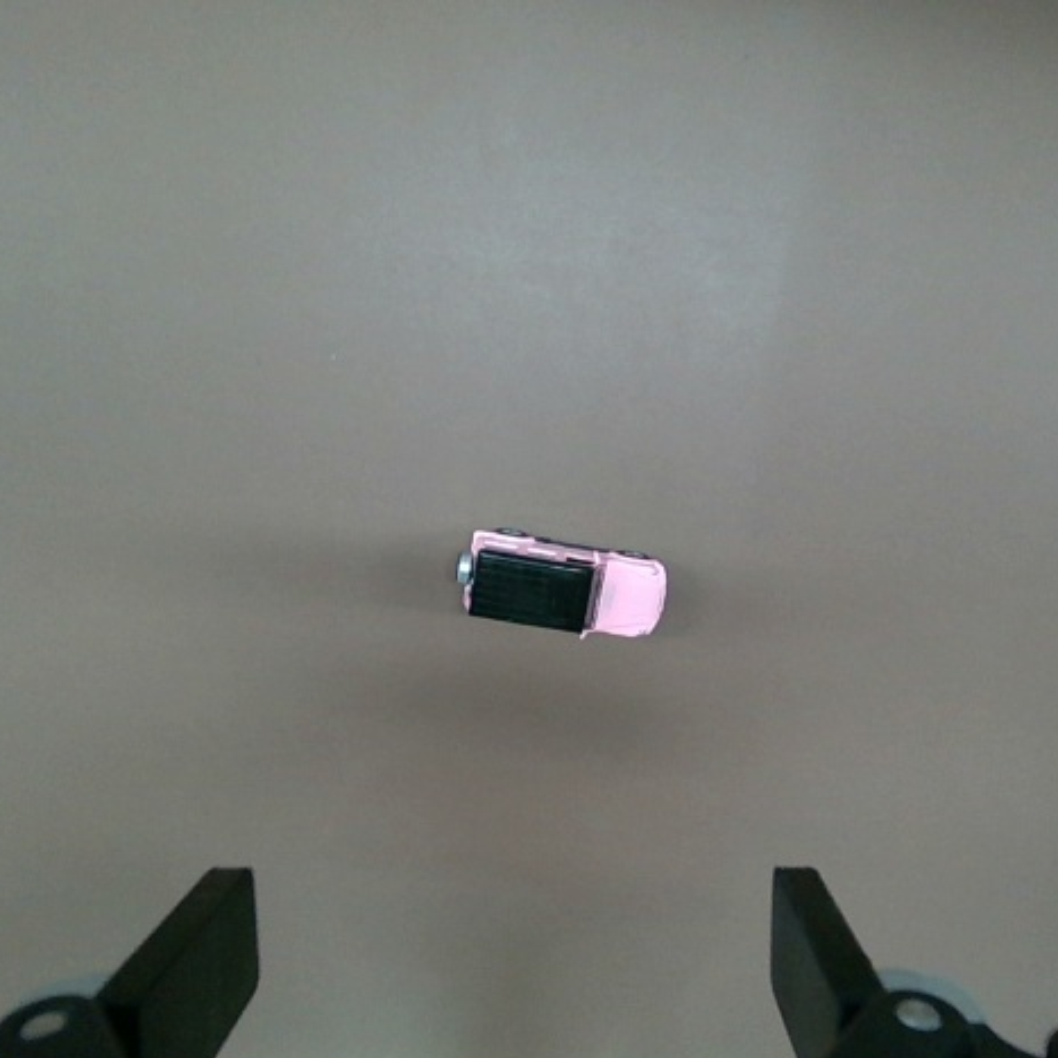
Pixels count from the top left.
Input: Longest side of the car — how long, in mm?
Output: around 128 mm
Input: The car width, in mm?
Output: Best guess: 51 mm.
Input: how far away is the car from the camera in this shot
Answer in mm.
Output: 526 mm or so.
